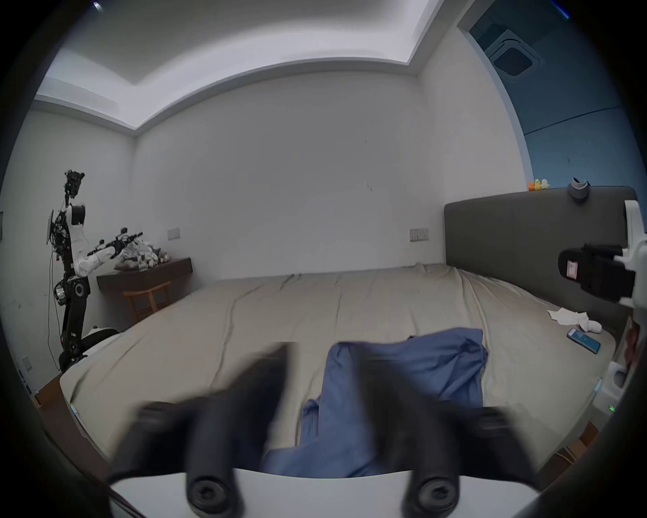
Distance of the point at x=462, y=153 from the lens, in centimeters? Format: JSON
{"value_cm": 103}
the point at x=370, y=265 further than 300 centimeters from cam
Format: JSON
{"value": false}
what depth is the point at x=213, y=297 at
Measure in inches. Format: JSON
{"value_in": 42}
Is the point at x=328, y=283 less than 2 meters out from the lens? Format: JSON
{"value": true}
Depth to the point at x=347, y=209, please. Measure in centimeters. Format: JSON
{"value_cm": 141}
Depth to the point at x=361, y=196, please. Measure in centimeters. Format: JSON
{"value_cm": 140}
